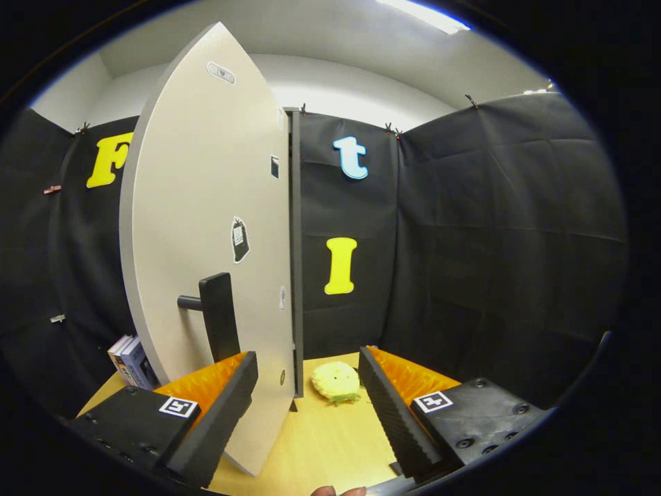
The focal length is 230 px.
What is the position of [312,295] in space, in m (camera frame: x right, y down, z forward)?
(-0.083, 0.262, 1.072)

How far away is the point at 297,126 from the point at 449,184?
77.8 centimetres

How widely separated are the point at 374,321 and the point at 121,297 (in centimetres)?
132.0

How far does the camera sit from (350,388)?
621mm

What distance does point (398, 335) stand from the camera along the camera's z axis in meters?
1.17

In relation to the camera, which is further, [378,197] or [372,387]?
[378,197]

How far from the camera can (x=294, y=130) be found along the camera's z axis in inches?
17.07

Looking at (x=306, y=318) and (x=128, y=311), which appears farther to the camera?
(x=306, y=318)

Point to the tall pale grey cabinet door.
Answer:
(202, 207)

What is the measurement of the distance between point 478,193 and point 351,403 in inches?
40.31

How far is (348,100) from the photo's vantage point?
1088 millimetres

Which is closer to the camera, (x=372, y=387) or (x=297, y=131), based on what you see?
(x=372, y=387)

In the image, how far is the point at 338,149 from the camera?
3.473ft

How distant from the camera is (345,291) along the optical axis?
113.5 cm

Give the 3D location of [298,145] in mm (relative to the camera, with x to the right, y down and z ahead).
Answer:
(-63, -258, 441)

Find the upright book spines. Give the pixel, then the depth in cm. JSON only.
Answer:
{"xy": [131, 362], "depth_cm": 38.1}

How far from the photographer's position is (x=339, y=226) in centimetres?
109.3

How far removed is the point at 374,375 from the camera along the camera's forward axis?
0.11 metres

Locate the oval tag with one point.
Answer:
[221,71]

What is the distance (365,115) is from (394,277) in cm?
110.5
